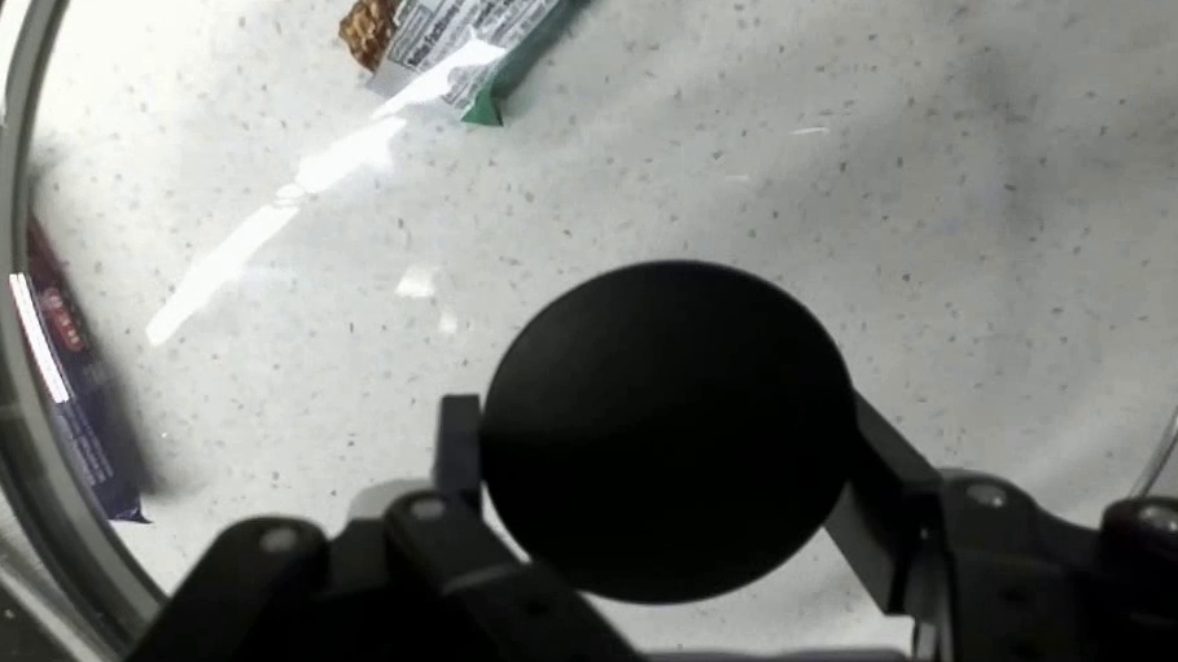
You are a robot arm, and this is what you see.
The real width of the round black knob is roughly 57 millimeters.
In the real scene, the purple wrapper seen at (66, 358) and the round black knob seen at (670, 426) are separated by 231 millimeters, point to point.
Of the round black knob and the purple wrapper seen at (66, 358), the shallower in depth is the round black knob.
